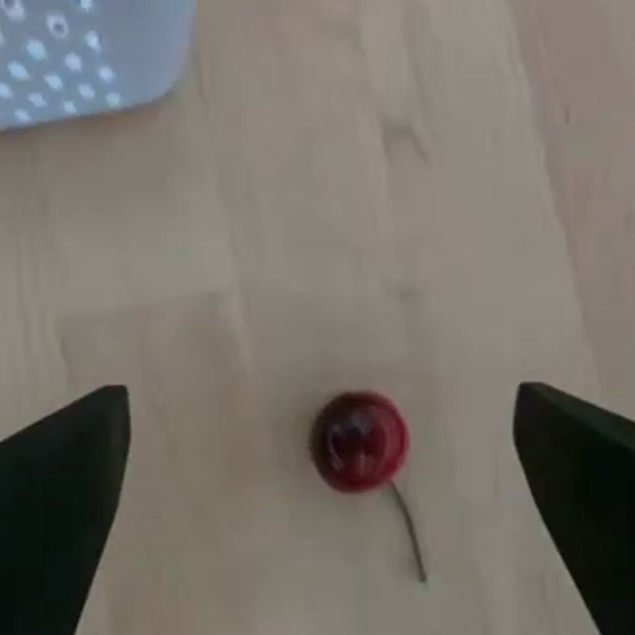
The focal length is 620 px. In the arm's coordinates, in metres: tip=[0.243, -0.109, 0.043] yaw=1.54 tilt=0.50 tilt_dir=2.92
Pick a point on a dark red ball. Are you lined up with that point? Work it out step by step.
Dark red ball: at (358, 441)
Going straight down, the gripper lands at: (282, 401)
Gap right in the image ≈ 0.015 m
Gap up in the image ≈ -0.010 m
Image right, in the arm's axes = (cos(yaw), sin(yaw)) = (cos(1.54), sin(1.54)) = (0.031, 1.000)
Image up, in the arm's axes = (-sin(yaw), cos(yaw)) = (-1.000, 0.031)
Move = gap right · image right + gap up · image up = 0.015 · (0.031, 1.000) + (-0.010) · (-1.000, 0.031) = (0.010, 0.015) m
Goal = tip + move = (0.243, -0.109) + (0.010, 0.015) = (0.253, -0.094) m
Length of the move = √(0.010² + 0.015²) = 0.018 m
Lined up (within 0.02 m)? 0.018 < 0.02, so yes
